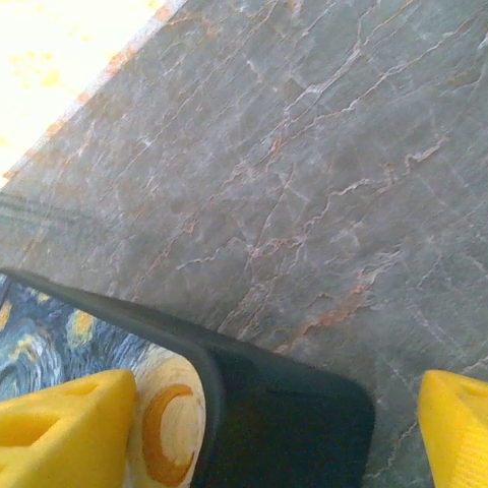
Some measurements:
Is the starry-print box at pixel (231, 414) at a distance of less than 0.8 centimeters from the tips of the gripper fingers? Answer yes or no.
no

